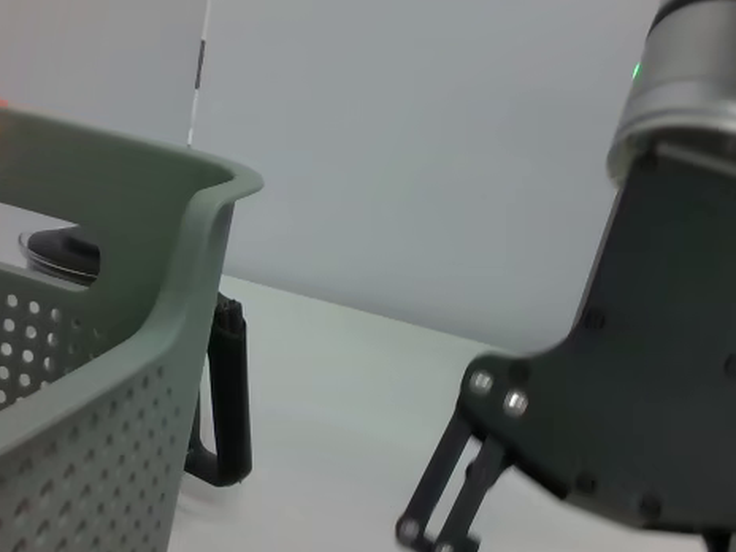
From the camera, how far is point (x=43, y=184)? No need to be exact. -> Measured from the camera, point (x=43, y=184) is 36 centimetres away.
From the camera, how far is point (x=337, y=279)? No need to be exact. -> Measured from the camera, point (x=337, y=279) is 86 centimetres away.
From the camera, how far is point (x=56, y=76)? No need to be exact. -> Measured from the camera, point (x=56, y=76) is 64 centimetres away.
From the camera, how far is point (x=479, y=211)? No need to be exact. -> Measured from the camera, point (x=479, y=211) is 82 centimetres away.
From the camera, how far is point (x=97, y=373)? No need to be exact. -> Measured from the camera, point (x=97, y=373) is 23 centimetres away.
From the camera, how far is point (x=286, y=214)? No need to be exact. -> Measured from the camera, point (x=286, y=214) is 85 centimetres away.
